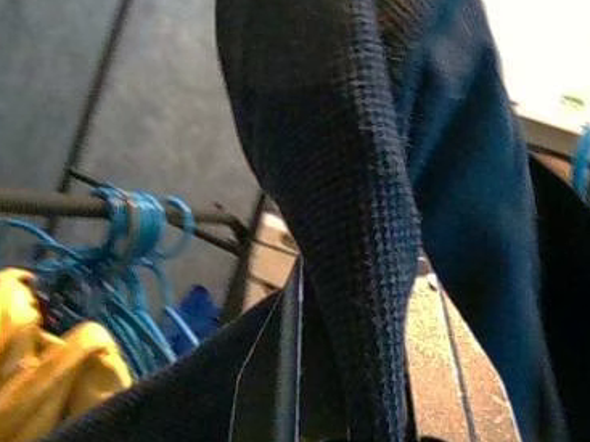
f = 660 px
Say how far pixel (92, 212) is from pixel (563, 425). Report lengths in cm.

41.8 cm

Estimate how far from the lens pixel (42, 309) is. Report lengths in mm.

521 mm

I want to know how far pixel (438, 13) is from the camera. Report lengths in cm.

9.1 cm

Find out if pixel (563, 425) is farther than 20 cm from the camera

no

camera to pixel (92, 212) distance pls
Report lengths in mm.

490 mm

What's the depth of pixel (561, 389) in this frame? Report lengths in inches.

5.4 in

